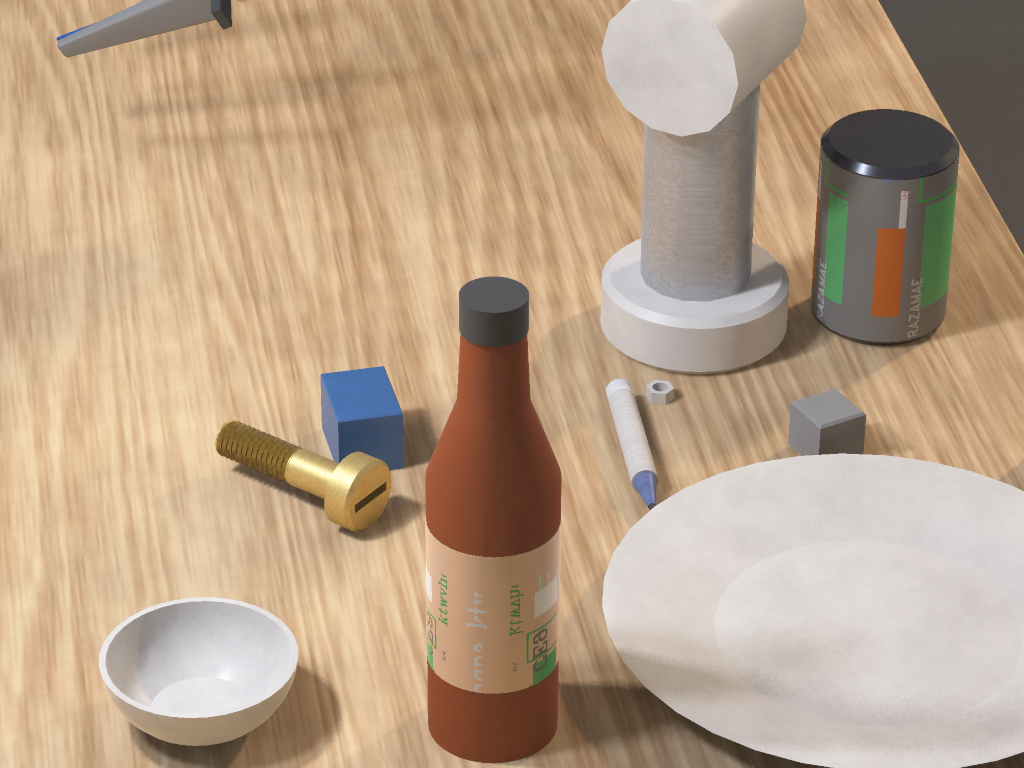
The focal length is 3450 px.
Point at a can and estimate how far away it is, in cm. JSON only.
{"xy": [884, 226], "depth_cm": 182.7}
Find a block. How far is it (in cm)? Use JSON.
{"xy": [362, 415], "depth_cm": 174.9}
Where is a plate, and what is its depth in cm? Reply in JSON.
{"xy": [833, 610], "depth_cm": 166.2}
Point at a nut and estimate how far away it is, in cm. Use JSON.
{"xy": [660, 392], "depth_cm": 181.9}
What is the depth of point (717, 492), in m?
1.722
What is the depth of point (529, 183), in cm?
202.1
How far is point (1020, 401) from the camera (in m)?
1.826
